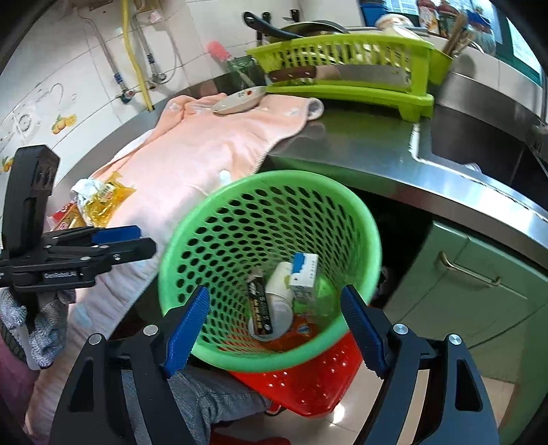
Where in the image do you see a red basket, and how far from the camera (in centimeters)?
(318,380), 32.0 centimeters

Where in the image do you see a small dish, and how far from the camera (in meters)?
(239,98), 0.569 meters

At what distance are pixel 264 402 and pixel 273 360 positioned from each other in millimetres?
361

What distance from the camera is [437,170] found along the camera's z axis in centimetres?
21.1

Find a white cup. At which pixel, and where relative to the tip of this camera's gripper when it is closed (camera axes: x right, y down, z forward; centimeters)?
[279,291], offset (1.0, 7.2, 25.4)

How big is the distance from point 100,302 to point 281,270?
33.1 centimetres

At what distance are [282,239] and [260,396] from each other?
347 mm

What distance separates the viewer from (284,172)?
0.303m

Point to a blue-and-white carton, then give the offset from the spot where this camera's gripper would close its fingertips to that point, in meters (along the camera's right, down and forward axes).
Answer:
[304,270], offset (0.052, 0.027, 0.220)

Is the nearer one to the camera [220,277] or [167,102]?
[220,277]

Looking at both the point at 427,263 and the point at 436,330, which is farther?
the point at 436,330

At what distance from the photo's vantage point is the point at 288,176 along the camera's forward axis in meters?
0.299

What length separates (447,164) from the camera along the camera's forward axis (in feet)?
0.692

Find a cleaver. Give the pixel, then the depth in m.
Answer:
(342, 74), 0.307 m

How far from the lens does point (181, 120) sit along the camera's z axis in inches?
25.46

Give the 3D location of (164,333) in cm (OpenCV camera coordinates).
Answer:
(-4.5, 4.1, 7.1)

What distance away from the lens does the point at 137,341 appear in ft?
0.200

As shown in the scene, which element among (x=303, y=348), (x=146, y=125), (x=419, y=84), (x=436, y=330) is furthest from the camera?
(x=146, y=125)

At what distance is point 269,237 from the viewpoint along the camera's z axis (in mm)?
398

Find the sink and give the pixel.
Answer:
(480,146)

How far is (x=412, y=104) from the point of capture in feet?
0.908

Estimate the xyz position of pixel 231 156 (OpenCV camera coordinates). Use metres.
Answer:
(-0.070, -0.128, 0.333)

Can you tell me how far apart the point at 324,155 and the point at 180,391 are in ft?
1.361
